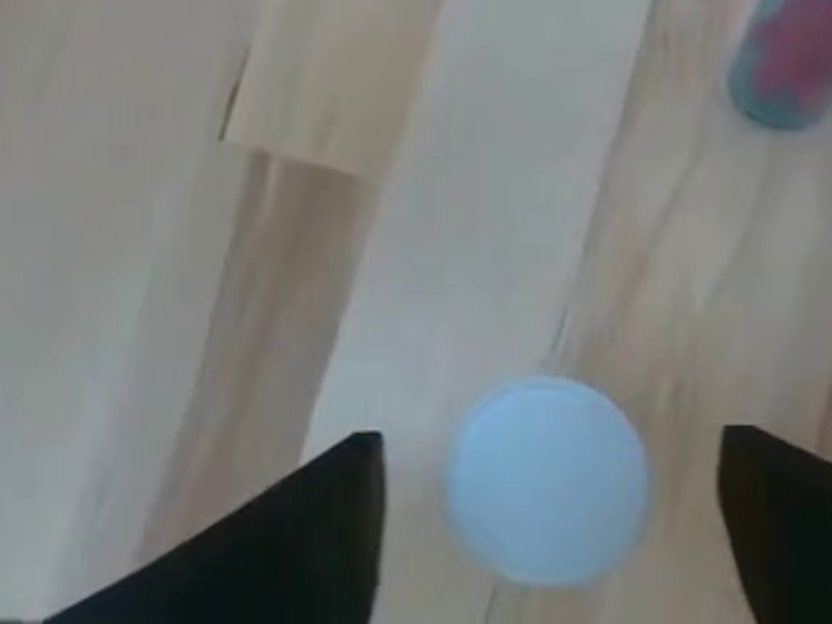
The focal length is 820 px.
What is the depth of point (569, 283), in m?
0.168
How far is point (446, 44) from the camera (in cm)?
17.7
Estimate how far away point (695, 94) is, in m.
0.170
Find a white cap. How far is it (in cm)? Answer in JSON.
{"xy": [546, 464], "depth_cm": 10.2}
